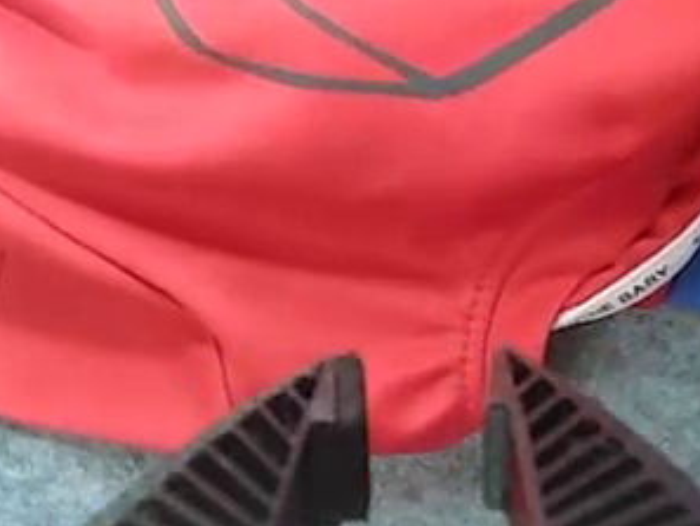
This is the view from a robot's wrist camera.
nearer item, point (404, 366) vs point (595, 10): Point (595, 10).
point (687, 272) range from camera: 23.4 centimeters.
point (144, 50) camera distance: 21.1 centimeters.
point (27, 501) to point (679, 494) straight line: 22.4 centimeters.
